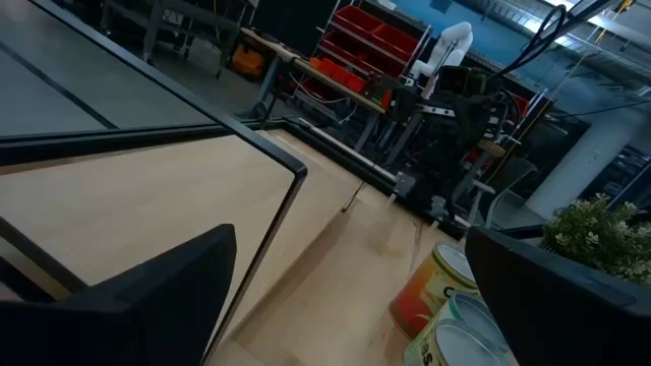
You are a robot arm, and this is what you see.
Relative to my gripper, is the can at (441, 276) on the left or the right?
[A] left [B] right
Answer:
B
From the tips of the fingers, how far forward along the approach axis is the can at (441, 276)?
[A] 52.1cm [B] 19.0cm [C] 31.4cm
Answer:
B
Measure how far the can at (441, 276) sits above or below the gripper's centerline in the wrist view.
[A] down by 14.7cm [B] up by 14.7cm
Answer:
A
